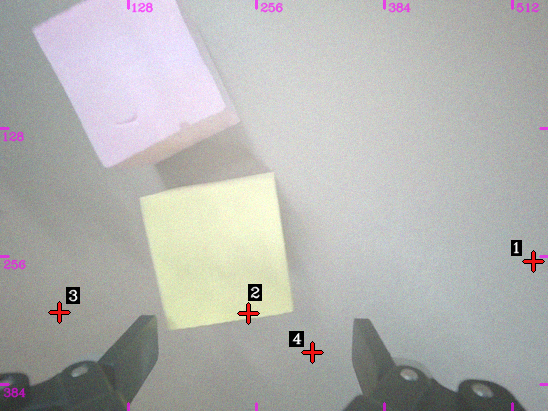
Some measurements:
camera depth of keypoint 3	21.3 cm
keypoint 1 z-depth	20.6 cm
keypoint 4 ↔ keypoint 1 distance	15.1 cm
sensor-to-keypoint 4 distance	21.5 cm
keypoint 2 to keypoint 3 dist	14.6 cm
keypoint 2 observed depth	14.7 cm
